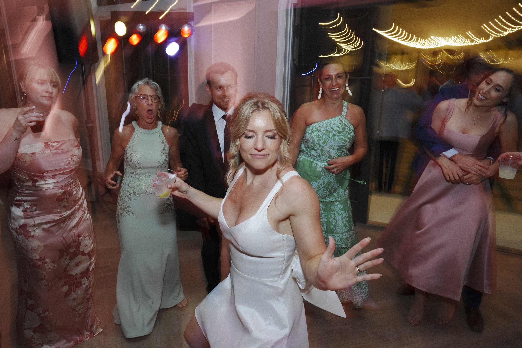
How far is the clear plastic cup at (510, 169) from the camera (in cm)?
138.5
